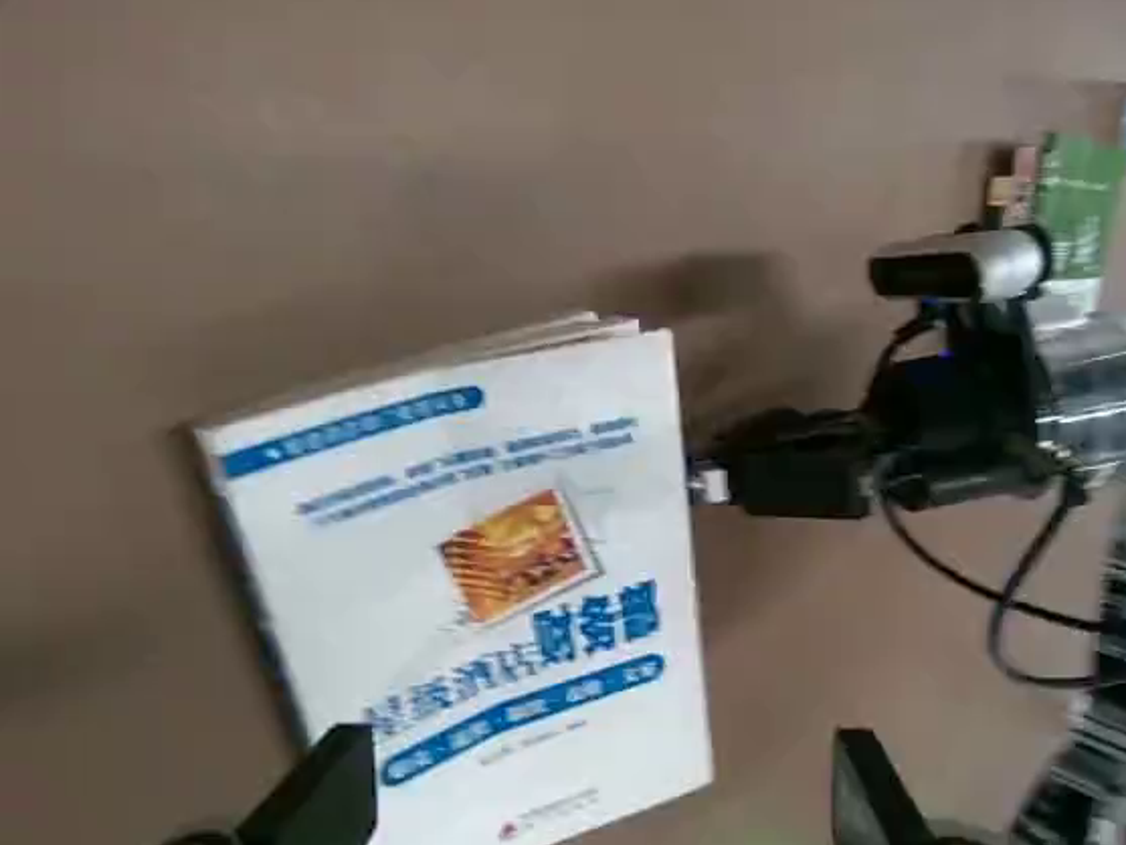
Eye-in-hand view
width of the book seen at (459, 528)?
Answer: 18.1 centimeters
What's the distance to the book seen at (459, 528) from the camera position?
Answer: 30.5 centimeters
